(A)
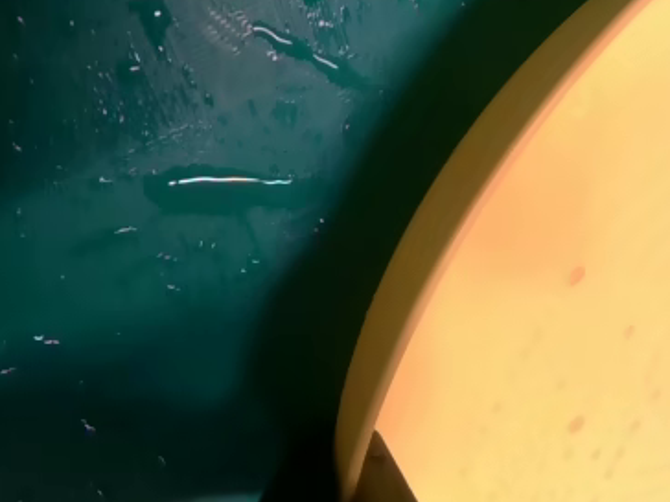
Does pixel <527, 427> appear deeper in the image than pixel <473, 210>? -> Yep
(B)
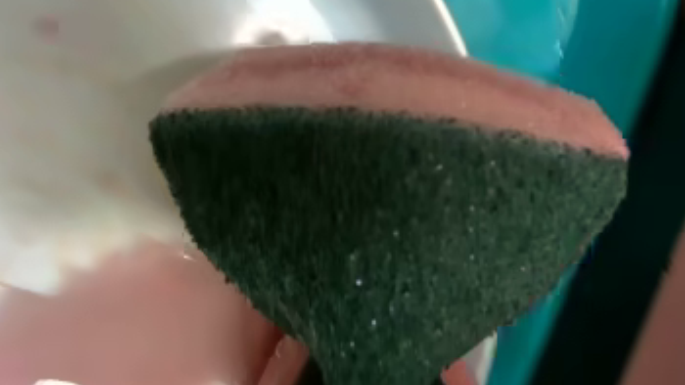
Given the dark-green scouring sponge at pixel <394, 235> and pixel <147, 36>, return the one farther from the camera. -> Pixel <147, 36>
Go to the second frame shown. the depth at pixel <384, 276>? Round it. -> 0.07 meters
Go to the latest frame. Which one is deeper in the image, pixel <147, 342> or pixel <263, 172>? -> Pixel <147, 342>
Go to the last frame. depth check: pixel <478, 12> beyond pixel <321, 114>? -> Yep
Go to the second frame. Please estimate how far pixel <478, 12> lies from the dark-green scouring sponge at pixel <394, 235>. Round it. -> 0.08 meters
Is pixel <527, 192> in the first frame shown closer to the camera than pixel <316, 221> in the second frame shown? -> Nope
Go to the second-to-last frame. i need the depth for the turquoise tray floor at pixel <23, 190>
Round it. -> 0.07 meters
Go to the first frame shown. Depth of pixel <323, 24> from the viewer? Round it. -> 0.07 meters
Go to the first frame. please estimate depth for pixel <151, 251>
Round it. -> 0.07 meters
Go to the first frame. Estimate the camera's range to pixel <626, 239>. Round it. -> 0.11 meters
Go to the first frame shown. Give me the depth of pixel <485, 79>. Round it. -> 0.09 meters
